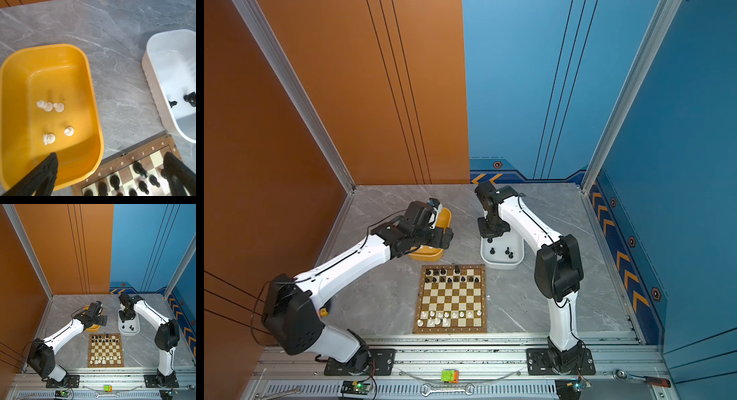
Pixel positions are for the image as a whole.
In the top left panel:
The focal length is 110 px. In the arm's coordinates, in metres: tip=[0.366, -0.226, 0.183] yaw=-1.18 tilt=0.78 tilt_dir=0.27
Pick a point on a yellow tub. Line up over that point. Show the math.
Yellow tub: pixel (9, 101)
Going straight down, the gripper lands at: (103, 146)
Offset right in the picture ≈ -0.177 m
Offset up in the picture ≈ 0.074 m
Picture right, in the arm's axes = (cos(yaw), sin(yaw)) = (cos(-1.18), sin(-1.18)) = (0.381, -0.925)
Picture up, in the arm's axes = (-sin(yaw), cos(yaw)) = (0.925, 0.381)
Move = offset right · picture right + offset up · picture up = -0.177 · (0.381, -0.925) + 0.074 · (0.925, 0.381) = (0.001, 0.192) m
Target = tip + move = (0.366, -0.226) + (0.001, 0.192) = (0.367, -0.034) m
Distance to move = √(0.001² + 0.192²) = 0.192 m
Lined up before moving (within 0.02 m)? 0.192 ≥ 0.02, so no
